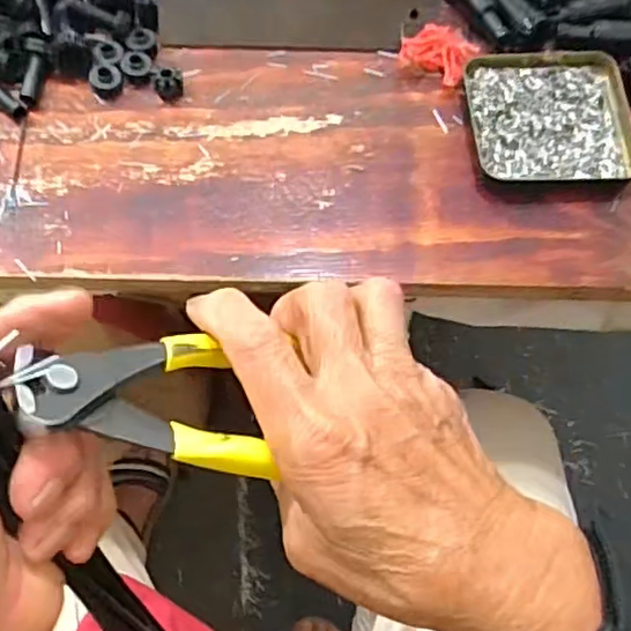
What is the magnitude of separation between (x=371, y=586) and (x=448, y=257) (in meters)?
0.230

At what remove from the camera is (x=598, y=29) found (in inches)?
18.41

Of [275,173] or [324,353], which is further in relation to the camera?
[275,173]

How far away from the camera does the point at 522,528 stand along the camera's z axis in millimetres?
225

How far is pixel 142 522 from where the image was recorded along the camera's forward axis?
0.974 metres

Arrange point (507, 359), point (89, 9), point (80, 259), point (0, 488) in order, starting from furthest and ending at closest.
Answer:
point (507, 359), point (89, 9), point (80, 259), point (0, 488)

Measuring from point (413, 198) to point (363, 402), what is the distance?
8.52 inches

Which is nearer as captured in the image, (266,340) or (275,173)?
(266,340)

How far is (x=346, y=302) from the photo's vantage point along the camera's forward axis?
0.254 meters

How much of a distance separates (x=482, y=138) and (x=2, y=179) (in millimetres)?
286

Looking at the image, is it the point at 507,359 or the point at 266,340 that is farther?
the point at 507,359

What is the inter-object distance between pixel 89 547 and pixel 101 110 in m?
0.295

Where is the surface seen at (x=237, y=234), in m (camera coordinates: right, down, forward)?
(-0.045, -0.045, 0.406)

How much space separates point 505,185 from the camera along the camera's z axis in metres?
0.425

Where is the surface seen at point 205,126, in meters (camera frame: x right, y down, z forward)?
(-0.068, -0.113, 0.440)

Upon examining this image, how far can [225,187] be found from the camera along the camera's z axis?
42.0cm

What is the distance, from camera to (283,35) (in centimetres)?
47.8

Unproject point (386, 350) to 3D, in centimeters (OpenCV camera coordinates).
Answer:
(2.6, 1.4, 25.1)

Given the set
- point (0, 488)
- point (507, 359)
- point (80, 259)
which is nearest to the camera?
point (0, 488)

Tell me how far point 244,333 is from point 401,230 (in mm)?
194

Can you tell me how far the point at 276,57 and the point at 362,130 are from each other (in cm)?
7.9

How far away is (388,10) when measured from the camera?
470 millimetres

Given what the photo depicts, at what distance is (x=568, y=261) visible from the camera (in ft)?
1.318
